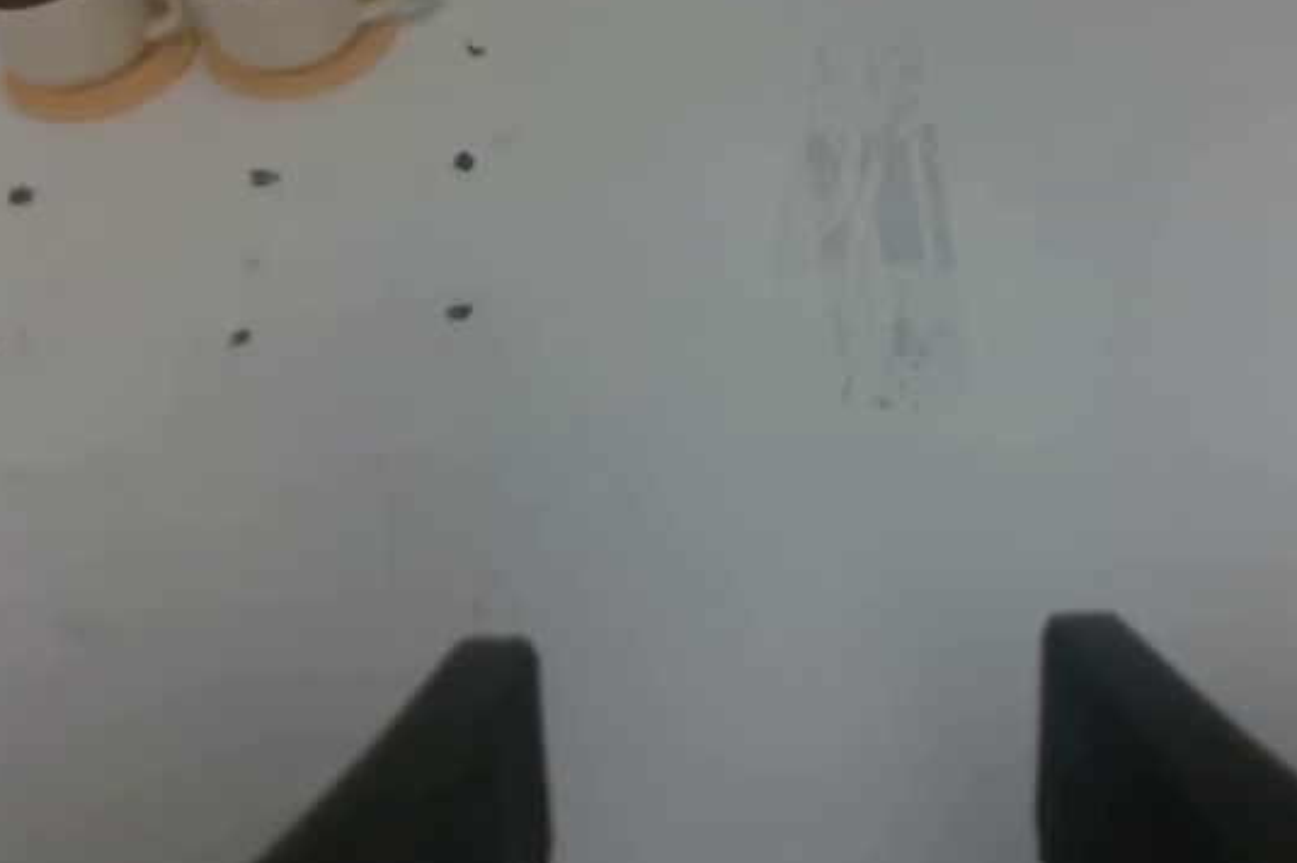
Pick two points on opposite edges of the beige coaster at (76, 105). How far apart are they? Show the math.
True size: about 6.6 cm
Edge pixels: (13, 104), (190, 65)
Size in the image = sqrt((190 - 13)^2 + (104 - 65)^2) = 181 px
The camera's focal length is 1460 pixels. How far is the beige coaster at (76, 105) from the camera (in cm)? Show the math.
Depth = focal length * true size / size in the image = 1460 * 6.6 / 181 = 53.2 cm
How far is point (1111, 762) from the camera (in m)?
0.10
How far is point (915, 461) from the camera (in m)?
0.42
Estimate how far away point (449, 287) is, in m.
0.48
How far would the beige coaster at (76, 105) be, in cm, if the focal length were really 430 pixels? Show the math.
Depth = focal length * true size / size in the image = 430 * 6.6 / 181 = 15.7 cm
